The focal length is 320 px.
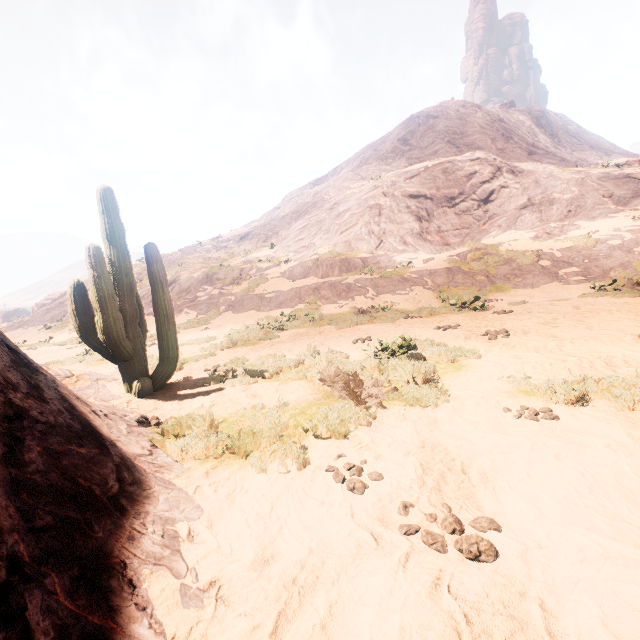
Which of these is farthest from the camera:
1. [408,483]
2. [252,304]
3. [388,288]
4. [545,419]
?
[252,304]

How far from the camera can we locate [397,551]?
2.14 metres

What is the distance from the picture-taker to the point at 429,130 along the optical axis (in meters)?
38.1

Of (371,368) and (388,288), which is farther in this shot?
(388,288)

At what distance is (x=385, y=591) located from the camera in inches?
74.5

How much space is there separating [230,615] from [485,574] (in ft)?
4.93

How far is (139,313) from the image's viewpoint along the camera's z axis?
6914 mm

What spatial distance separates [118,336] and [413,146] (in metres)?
40.4

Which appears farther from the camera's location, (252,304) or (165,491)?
(252,304)

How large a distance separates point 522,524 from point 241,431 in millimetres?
2851

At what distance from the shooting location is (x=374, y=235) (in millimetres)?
23391

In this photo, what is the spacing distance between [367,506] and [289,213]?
39.3 m

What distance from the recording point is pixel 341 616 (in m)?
1.83

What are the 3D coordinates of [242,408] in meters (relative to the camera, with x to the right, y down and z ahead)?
(-1.13, 1.29, 4.68)

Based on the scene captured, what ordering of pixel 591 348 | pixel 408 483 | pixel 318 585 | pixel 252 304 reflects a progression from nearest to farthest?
1. pixel 318 585
2. pixel 408 483
3. pixel 591 348
4. pixel 252 304

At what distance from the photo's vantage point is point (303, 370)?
6.70 m

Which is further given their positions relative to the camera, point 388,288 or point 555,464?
point 388,288

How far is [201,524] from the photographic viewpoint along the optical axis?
2.60m

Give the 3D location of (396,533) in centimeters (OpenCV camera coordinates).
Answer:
(54, 150, 225)

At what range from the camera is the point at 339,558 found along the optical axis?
7.06 feet

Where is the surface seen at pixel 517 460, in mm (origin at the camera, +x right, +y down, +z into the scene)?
(1876, 1334, 3039)

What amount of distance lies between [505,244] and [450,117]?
97.4 ft

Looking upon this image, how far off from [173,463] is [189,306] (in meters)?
21.2
